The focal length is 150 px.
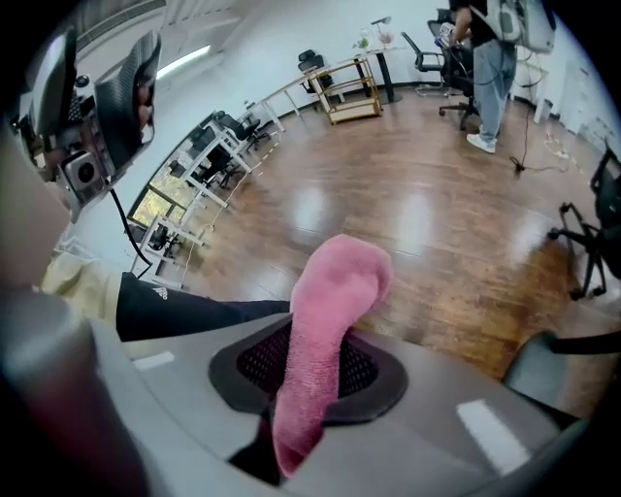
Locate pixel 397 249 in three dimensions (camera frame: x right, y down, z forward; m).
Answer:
(0.431, 0.031, 0.683)

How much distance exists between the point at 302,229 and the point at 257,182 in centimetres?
121.5

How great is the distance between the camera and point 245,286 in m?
1.045

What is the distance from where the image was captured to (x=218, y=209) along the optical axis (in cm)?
201.7

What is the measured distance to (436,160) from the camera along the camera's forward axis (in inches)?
30.27

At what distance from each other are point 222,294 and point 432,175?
185.7cm

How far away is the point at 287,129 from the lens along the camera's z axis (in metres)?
2.391

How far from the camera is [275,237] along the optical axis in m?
1.131

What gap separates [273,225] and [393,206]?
0.921 meters

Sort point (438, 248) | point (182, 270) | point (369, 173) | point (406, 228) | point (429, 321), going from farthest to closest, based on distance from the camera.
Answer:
point (182, 270), point (369, 173), point (406, 228), point (438, 248), point (429, 321)

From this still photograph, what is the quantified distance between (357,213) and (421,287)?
0.555 m

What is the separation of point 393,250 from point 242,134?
10.864 feet

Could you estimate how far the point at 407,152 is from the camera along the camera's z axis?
90.9cm

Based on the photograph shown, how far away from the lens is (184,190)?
10.224 ft

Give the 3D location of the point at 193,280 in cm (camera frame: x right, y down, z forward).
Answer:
(-151.0, 46.0, 152.3)

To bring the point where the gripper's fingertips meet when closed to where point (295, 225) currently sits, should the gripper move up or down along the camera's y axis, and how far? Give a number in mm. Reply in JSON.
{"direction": "up", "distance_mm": 190}

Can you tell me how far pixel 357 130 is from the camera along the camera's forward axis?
1328 millimetres

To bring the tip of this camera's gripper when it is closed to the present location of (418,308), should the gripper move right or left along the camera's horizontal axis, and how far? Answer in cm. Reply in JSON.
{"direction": "right", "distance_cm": 47.3}

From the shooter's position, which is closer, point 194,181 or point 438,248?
point 438,248

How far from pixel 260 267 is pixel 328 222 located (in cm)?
60.3

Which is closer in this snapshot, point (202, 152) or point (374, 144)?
point (374, 144)

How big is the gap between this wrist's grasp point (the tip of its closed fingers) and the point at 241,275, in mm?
1193

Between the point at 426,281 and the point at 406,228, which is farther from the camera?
the point at 406,228

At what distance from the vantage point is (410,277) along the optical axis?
0.600 m

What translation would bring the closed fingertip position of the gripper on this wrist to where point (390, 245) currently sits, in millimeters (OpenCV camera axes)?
(413, -47, 603)

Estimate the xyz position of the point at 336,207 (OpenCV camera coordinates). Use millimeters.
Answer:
(163, -254, 986)

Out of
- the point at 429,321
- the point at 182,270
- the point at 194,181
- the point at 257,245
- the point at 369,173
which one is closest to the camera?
the point at 429,321
